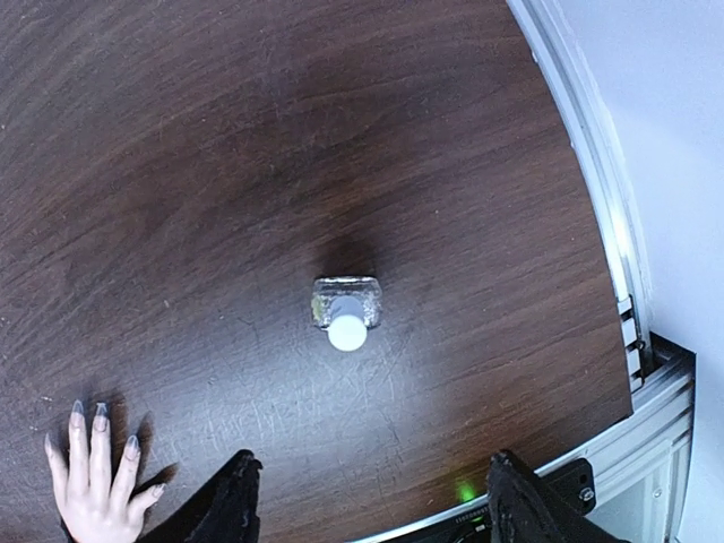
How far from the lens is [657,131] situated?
0.18m

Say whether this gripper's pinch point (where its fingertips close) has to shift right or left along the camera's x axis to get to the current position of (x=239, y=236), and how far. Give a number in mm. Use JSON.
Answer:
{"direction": "left", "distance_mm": 74}

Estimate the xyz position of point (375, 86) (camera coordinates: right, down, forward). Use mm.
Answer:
(4, -102, 199)

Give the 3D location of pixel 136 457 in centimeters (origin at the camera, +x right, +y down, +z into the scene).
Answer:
(-16.2, 13.2, 21.3)

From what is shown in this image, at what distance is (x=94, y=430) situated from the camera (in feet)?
0.67

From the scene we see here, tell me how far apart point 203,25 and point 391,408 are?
10.49 inches

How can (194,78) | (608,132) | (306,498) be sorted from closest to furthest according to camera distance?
(194,78) → (608,132) → (306,498)

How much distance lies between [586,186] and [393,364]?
0.17 metres

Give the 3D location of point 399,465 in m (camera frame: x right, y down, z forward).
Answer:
(0.022, 0.135, 0.240)

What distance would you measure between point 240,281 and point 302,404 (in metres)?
0.09

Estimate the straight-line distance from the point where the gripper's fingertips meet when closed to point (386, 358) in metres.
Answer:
0.13

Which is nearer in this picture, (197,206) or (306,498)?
(197,206)

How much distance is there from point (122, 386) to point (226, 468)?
0.20 meters

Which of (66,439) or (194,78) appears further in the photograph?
(66,439)

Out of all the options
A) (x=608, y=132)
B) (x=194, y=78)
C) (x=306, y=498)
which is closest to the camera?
(x=194, y=78)

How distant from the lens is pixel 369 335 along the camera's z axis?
222 millimetres

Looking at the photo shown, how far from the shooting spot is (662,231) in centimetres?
21.7

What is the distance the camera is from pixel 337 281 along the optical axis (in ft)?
0.68

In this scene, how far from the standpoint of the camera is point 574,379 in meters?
0.24

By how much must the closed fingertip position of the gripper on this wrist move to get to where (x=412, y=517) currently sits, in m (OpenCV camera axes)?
(0.033, 0.135, 0.158)

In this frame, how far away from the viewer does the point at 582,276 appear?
0.737 ft

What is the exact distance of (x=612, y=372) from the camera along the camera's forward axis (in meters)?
0.24

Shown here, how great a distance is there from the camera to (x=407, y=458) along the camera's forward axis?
0.24 meters

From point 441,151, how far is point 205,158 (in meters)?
0.14

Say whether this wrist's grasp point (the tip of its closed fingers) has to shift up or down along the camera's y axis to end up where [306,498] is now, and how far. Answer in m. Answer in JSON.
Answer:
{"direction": "down", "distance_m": 0.111}

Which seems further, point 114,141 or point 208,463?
point 208,463

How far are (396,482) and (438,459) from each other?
3.4cm
